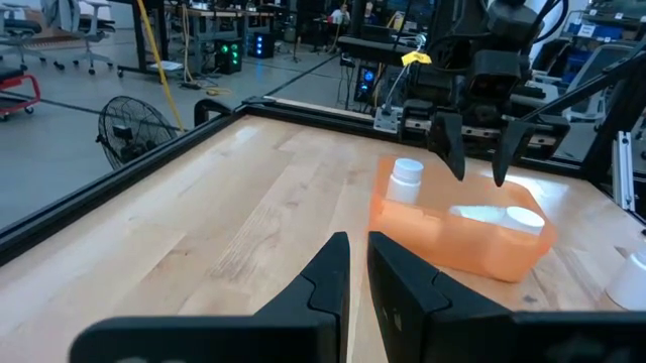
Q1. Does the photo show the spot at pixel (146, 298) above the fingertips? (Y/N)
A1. N.

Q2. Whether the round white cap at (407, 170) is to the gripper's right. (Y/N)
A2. Y.

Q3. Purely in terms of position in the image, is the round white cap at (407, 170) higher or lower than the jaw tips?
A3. Higher.

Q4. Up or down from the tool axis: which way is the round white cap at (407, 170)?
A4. Down.

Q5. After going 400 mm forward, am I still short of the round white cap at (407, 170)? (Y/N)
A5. N.

